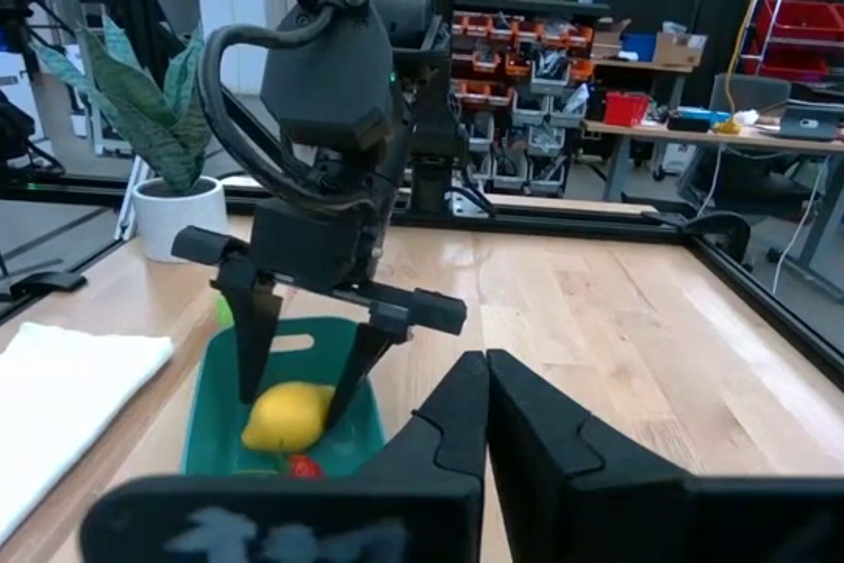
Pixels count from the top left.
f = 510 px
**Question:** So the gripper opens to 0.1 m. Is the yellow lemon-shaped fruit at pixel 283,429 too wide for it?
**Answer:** No.

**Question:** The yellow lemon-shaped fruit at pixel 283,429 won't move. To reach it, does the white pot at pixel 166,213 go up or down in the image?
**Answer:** Down.

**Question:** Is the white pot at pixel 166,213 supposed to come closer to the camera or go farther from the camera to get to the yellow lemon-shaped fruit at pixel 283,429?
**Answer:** Closer.

